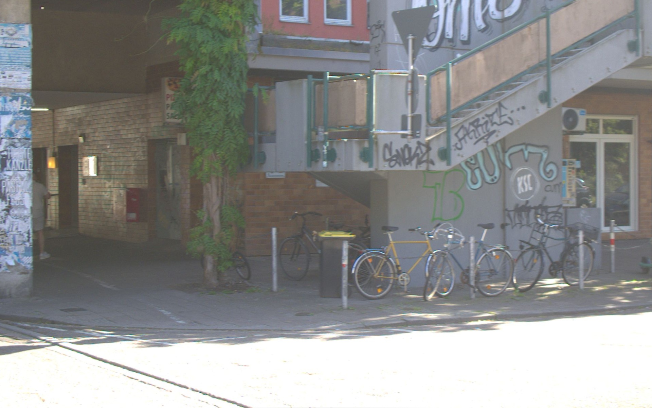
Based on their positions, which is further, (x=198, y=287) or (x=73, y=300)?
(x=198, y=287)

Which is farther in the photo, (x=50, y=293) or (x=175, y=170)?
(x=175, y=170)

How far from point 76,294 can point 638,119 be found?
47.2ft

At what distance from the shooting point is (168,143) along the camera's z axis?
993 inches

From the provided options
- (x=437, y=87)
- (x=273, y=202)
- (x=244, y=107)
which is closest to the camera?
(x=437, y=87)

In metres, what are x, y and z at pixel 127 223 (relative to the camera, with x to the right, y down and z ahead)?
(-4.55, 0.55, 26.98)

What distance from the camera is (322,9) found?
2843cm

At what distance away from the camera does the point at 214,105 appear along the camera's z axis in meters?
17.1

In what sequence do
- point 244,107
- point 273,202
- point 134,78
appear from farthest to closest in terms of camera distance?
point 134,78
point 273,202
point 244,107

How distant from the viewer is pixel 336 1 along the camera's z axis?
28779mm

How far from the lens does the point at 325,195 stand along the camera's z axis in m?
22.1

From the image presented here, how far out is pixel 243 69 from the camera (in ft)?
56.0

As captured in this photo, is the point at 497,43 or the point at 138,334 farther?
the point at 497,43

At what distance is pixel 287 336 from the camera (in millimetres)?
13419

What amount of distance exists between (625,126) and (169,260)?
442 inches

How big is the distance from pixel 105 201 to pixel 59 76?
487 centimetres

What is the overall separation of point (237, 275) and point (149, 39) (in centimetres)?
915

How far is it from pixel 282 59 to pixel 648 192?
10.1 m

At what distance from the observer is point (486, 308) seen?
614 inches

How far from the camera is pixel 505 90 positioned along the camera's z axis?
16646mm

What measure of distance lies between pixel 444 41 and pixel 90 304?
6.63 m

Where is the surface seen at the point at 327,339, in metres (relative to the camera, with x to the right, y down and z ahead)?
(0.04, 1.53, 12.83)

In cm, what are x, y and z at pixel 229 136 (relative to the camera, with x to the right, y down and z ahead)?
(-138, -92, 1707)
